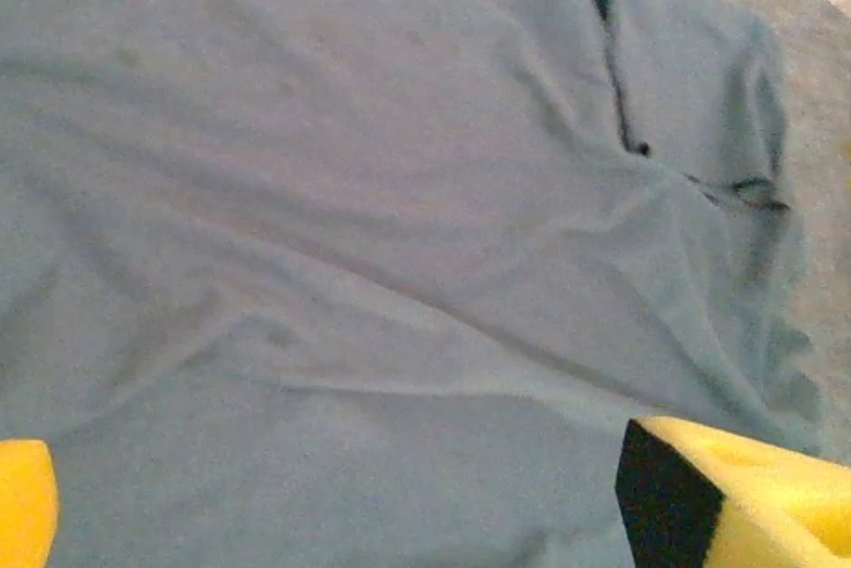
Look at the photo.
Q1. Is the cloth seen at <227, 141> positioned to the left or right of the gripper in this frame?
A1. left

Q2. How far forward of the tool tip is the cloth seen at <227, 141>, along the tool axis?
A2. approximately 21.7 centimetres

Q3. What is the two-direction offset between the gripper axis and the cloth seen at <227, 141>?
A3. 4.6 centimetres to the left and 4.4 centimetres down

